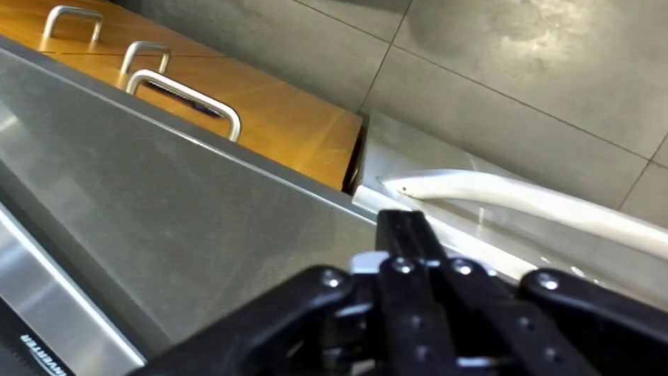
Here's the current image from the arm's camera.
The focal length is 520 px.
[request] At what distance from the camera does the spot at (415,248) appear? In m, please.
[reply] around 0.141 metres
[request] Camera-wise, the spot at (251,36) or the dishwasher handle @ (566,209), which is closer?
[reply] the dishwasher handle @ (566,209)
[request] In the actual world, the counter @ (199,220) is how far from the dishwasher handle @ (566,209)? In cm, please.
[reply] around 27.6 centimetres
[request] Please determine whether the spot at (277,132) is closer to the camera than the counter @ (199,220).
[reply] no
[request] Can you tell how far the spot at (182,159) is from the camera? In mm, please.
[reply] around 336 millimetres
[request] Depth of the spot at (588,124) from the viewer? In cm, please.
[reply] around 115.7 centimetres
